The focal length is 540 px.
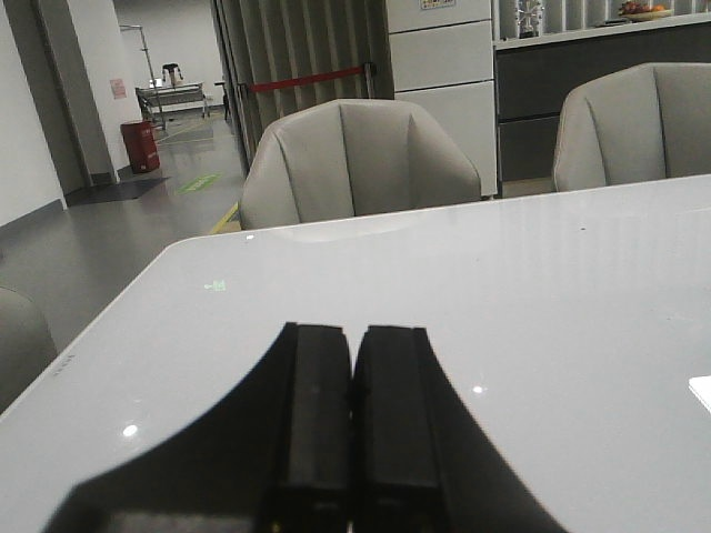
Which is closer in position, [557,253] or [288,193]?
[557,253]

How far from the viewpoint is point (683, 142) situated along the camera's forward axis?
1.036 metres

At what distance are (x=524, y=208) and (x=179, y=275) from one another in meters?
0.525

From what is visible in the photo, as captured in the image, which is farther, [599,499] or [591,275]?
[591,275]

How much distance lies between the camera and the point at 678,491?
0.316m

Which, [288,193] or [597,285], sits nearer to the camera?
[597,285]

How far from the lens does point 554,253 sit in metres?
0.664

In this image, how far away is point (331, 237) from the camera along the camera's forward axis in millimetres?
835

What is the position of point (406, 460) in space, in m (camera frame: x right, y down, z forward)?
(0.007, 0.030, 0.076)

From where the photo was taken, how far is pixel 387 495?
0.071 m

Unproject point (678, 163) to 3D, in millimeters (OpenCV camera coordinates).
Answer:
(610, -148, 1042)

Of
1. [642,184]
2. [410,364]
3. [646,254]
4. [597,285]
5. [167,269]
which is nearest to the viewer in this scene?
[410,364]

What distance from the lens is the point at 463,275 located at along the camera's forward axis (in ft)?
2.087

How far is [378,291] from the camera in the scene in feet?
2.060

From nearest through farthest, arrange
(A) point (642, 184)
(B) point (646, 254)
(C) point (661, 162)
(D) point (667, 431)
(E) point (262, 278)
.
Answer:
1. (D) point (667, 431)
2. (B) point (646, 254)
3. (E) point (262, 278)
4. (A) point (642, 184)
5. (C) point (661, 162)

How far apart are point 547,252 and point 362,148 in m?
0.594

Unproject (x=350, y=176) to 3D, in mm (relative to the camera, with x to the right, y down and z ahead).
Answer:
(-13, -144, 1192)

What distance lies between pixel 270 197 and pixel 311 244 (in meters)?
0.310

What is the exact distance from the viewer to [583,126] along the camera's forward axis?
102.9cm

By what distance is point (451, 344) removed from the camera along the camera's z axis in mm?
498

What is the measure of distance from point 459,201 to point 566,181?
0.206 metres

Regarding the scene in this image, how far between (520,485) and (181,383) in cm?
47.2

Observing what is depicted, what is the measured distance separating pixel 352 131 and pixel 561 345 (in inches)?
31.72
